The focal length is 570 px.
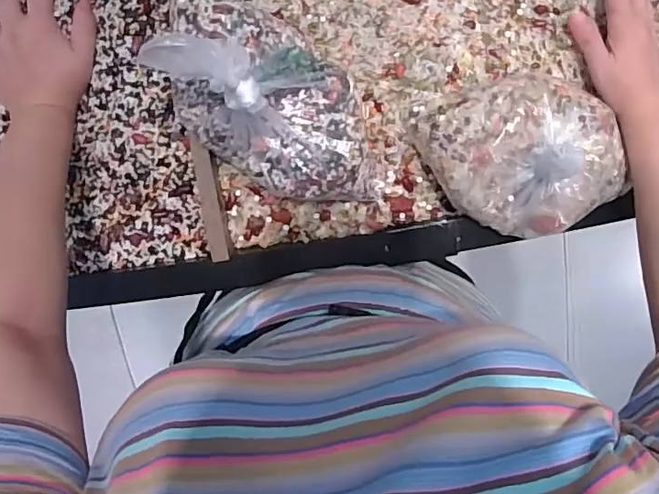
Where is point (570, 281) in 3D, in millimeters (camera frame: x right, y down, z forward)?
(626, 99, 1381)

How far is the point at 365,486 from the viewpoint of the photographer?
8.58 inches

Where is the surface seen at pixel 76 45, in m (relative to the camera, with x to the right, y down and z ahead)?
(-0.209, -0.161, 0.409)

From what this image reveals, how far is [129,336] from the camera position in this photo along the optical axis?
138.5 centimetres

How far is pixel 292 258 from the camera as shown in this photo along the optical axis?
48.5cm

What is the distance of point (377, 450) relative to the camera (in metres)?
0.23

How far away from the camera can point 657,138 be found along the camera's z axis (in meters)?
0.38

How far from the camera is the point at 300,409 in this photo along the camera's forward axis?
0.26 meters

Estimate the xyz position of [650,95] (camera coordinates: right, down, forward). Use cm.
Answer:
(25.9, -11.7, 38.9)

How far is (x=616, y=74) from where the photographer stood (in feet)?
1.30

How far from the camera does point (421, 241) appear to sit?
47.7 cm

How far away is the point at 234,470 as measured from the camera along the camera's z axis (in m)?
0.23
